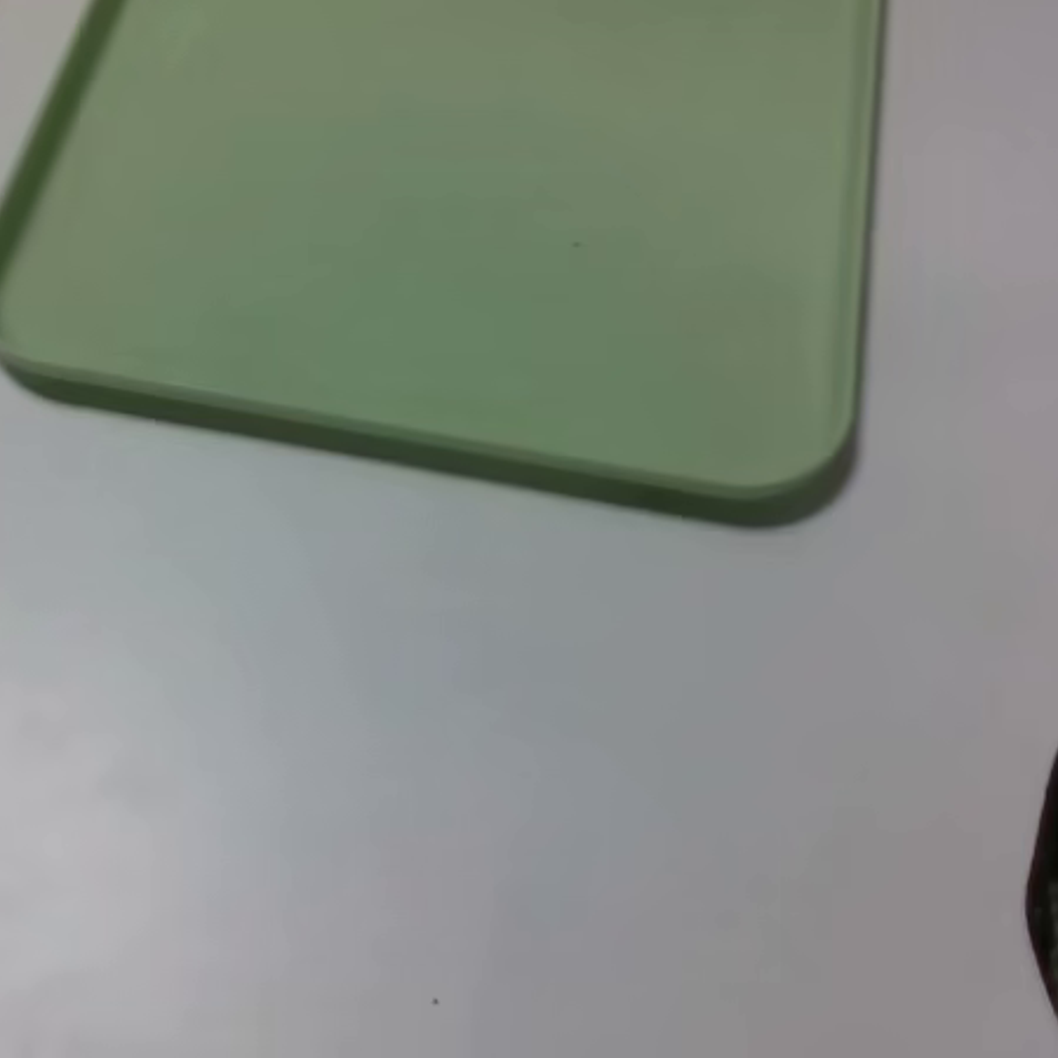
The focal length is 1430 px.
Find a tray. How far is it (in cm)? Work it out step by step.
Pixel: (483, 201)
Edge pixels: (17, 173), (866, 227)
Apparent size = √((866 - 17)² + (227 - 173)²) = 851 px
Physical size ≈ 26.6 cm
Depth = focal length · physical size / apparent size = 1430 · 26.6 / 851 = 44.7 cm
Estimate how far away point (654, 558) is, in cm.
39.0
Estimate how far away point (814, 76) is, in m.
0.48
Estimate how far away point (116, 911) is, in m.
0.34
